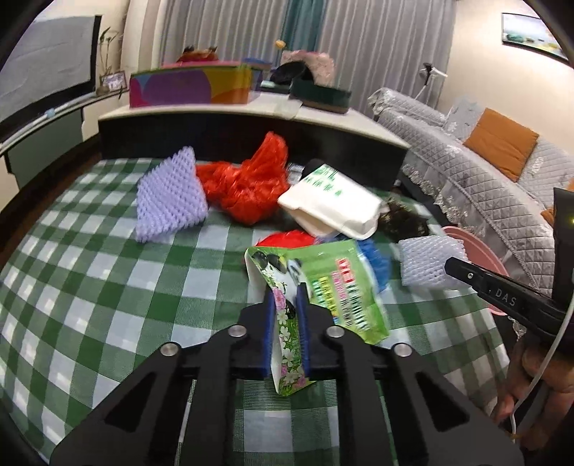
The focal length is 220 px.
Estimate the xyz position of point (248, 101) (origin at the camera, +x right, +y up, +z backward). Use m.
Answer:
(-0.071, 0.243, -0.350)

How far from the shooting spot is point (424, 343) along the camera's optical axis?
16.3 cm

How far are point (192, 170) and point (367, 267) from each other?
0.757 ft

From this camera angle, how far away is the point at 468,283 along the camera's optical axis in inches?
5.88

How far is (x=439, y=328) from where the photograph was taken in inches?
6.93

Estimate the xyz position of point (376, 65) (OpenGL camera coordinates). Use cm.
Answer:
(87.9, 165.1, -156.1)

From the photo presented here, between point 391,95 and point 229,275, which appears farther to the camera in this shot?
point 391,95

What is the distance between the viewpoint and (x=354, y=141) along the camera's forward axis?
0.323m

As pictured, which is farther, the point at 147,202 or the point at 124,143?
the point at 124,143

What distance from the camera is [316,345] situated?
0.245ft

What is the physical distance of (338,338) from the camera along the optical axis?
74 millimetres

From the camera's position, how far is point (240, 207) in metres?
0.234

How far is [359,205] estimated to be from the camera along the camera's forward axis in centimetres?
21.7

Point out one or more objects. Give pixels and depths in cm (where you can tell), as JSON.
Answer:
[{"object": "purple foam net", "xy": [169, 194]}, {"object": "green checked tablecloth", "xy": [108, 280], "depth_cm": 15.7}, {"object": "green panda-print detergent pouch", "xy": [334, 287], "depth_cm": 16.9}, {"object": "red plastic bag", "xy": [248, 183], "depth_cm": 23.3}]

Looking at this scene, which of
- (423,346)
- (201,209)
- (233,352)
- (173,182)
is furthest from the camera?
(173,182)

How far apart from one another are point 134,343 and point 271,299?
0.404ft

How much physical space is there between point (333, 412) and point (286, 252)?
0.127 meters

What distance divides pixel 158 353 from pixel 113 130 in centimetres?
43.0
